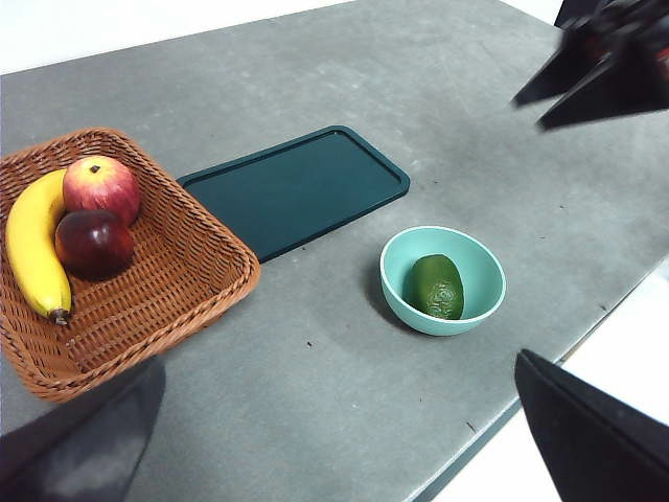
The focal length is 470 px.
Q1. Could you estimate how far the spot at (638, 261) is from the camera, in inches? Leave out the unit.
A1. 22.2

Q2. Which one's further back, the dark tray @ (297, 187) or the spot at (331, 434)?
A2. dark tray @ (297, 187)

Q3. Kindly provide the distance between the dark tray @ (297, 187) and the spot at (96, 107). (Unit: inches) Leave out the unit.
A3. 12.3

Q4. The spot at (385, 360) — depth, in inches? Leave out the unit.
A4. 17.5

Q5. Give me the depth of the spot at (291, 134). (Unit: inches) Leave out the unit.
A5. 26.1

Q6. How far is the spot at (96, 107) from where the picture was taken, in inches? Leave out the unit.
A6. 25.7

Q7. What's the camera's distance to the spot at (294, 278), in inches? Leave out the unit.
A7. 19.5

